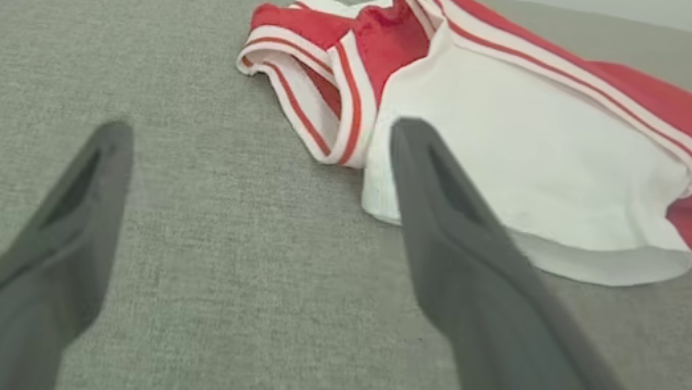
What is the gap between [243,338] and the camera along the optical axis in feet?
0.695

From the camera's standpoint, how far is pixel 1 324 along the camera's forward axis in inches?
2.74

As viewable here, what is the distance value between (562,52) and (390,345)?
0.544 feet

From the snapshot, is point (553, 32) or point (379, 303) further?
point (553, 32)

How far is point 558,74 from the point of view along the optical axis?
0.983 ft

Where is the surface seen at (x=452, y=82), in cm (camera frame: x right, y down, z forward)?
(4.7, -4.9, 28.7)

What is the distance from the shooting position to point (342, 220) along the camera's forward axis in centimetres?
25.5

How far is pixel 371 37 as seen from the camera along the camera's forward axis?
292mm

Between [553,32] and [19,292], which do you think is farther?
[553,32]

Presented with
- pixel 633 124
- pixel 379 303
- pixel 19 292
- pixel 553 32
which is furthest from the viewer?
pixel 553 32

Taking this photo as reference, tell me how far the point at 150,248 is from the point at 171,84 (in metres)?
0.094

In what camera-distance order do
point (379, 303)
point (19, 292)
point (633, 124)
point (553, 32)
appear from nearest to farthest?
1. point (19, 292)
2. point (379, 303)
3. point (633, 124)
4. point (553, 32)

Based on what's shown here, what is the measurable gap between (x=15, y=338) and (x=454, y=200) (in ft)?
0.189

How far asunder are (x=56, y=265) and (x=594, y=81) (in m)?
0.273

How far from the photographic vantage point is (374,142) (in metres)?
0.253

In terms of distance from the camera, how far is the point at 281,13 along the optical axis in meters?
0.311

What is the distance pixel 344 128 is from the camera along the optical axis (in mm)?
261

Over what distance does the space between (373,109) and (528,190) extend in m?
0.067

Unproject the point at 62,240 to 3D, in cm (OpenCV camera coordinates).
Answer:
(-3.6, 0.6, 8.0)

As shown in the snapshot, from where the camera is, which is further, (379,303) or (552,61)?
(552,61)

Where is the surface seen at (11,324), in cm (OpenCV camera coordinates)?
(-3.8, 1.5, 7.0)

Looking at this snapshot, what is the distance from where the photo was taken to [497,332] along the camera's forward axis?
0.076 m
